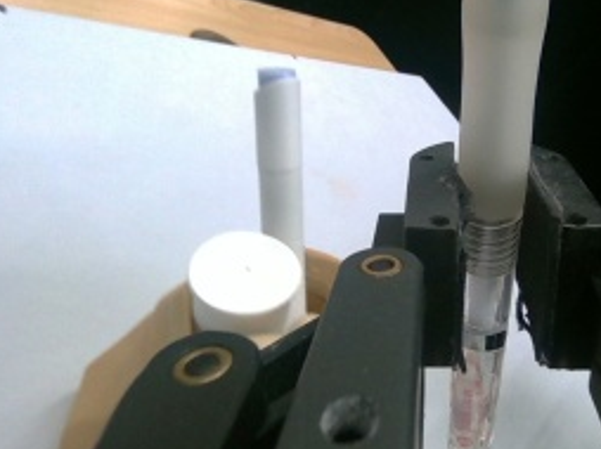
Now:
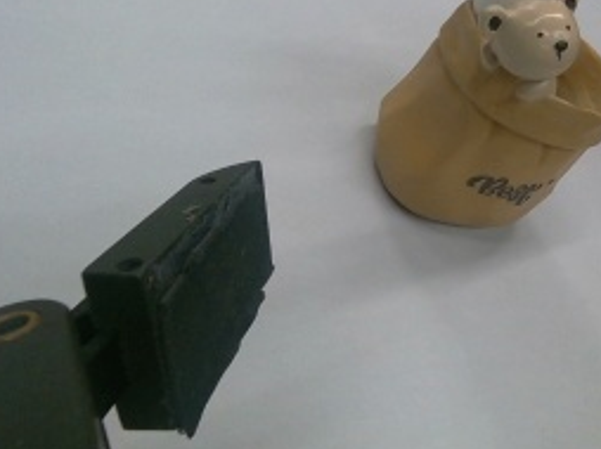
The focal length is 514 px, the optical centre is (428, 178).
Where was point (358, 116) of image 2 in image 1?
[53, 382]
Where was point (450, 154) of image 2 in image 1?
out of view
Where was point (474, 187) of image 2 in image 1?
out of view
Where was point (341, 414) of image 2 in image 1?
out of view
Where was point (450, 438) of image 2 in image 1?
out of view
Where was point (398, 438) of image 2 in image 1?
out of view
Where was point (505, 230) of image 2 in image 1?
out of view
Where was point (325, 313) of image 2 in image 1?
out of view
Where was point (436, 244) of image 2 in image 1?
out of view
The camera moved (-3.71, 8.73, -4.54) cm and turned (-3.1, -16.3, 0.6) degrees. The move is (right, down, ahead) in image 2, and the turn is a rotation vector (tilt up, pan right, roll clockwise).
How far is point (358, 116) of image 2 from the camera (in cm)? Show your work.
In image 1: (53, 382)
Lens distortion: small
Corrected for the turn = (53, 382) rotated by (3.1, 16.3, -0.6) degrees = (249, 327)
Shift in y = 327 - 116 = 211 px
Pixels from centre = 327 - 178 = 149 px
Depth = (focal length × move down - pixels from centre × move ahead) / shift = (514 × 8.73 - 149 × (-4.54)) / 211 = (4487.22 - (-676.46)) / 211 = 5163.68 / 211 = 24.5 cm
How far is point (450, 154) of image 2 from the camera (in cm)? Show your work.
In image 1: out of view, so can't triangulate
Estimated depth ≈ 19.3 cm
